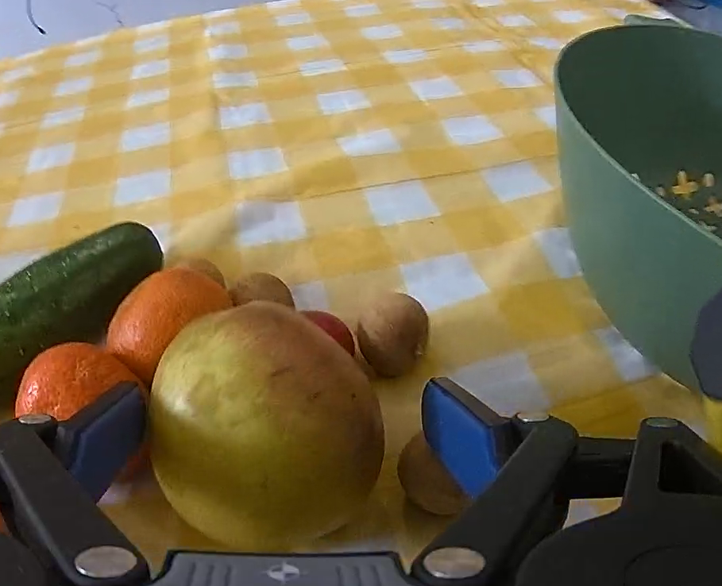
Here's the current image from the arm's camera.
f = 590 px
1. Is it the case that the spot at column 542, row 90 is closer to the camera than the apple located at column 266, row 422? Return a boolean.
false
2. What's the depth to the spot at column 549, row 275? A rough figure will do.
approximately 24 centimeters
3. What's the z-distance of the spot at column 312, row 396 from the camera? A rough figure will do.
approximately 13 centimeters
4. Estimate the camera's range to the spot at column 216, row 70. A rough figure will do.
approximately 40 centimeters
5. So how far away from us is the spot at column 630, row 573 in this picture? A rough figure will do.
approximately 6 centimeters
